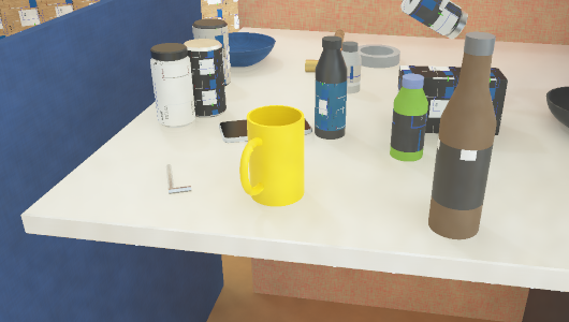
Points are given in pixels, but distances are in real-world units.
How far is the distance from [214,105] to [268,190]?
0.307 meters

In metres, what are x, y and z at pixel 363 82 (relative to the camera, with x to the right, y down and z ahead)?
(0.161, -0.161, 1.118)

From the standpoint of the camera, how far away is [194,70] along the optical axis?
3.014 ft

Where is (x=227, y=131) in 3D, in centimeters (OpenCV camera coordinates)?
(-9.1, -4.7, 88.8)

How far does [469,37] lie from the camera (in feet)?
1.782

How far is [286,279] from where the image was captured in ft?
6.237

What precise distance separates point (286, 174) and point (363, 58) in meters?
0.600

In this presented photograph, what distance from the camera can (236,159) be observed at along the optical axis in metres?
0.819

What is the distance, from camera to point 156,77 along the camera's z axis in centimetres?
88.6

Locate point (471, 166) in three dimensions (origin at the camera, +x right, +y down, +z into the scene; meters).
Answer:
(0.202, 0.006, 0.584)

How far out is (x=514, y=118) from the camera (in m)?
0.941

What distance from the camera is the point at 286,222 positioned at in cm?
66.8

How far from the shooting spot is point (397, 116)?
30.77 inches

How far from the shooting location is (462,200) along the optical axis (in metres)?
0.604
